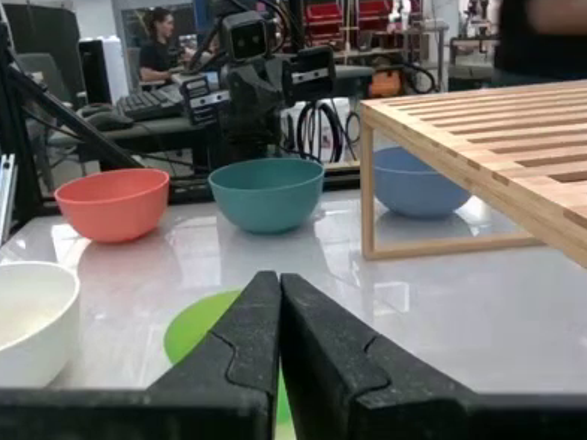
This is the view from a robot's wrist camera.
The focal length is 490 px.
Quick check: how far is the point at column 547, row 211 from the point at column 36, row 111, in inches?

31.3 in

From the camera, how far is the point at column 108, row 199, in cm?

73.4 cm

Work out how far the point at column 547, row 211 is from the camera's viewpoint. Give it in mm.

203 mm

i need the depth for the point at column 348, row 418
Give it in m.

0.062 m

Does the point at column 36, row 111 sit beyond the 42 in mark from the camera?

no

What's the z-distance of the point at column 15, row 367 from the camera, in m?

0.313 m

